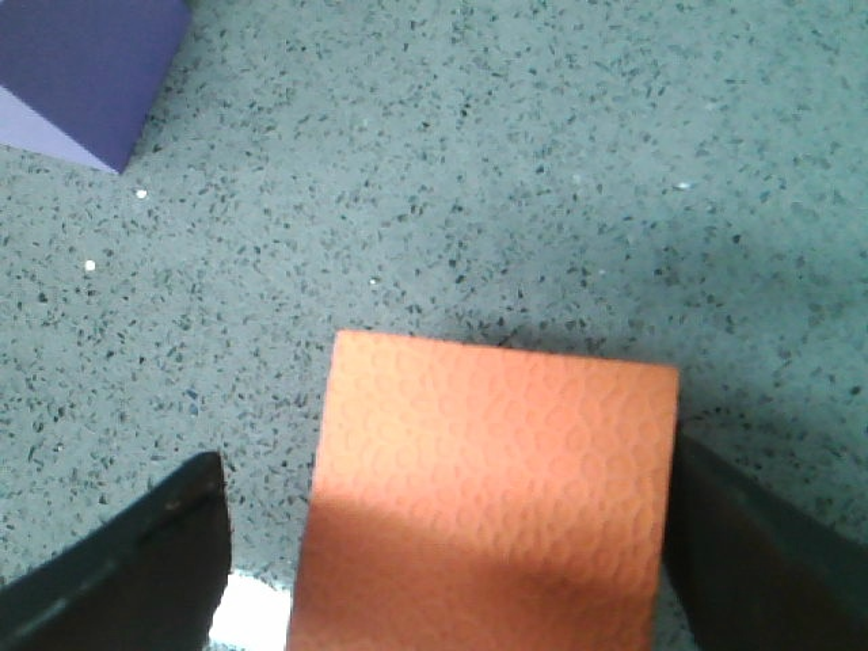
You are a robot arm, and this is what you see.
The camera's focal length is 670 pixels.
What is the orange cube near [487, 487]'s position relative to the fingertips, in the tool frame?
right 7 millimeters, up 5 millimeters, back 5 millimeters

how far from the purple cube near [82, 68] are the gripper tips right now
A: 93 millimeters B: 386 millimeters C: 149 millimeters D: 240 millimeters
C: 149 millimeters

